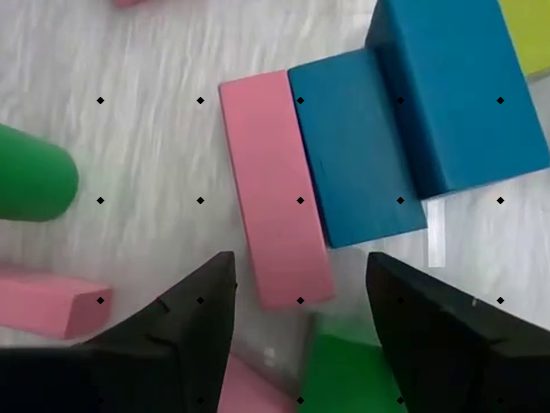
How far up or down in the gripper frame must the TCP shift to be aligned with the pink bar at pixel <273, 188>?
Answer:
Looks like 2.0 cm up.
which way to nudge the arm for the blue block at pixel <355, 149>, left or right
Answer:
Right!
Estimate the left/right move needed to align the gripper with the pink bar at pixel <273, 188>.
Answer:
Maybe 0.7 cm to the left.
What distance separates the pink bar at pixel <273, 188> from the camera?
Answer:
That's 11.7 cm.
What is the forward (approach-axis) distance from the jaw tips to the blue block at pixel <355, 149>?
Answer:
It's 1.8 cm.
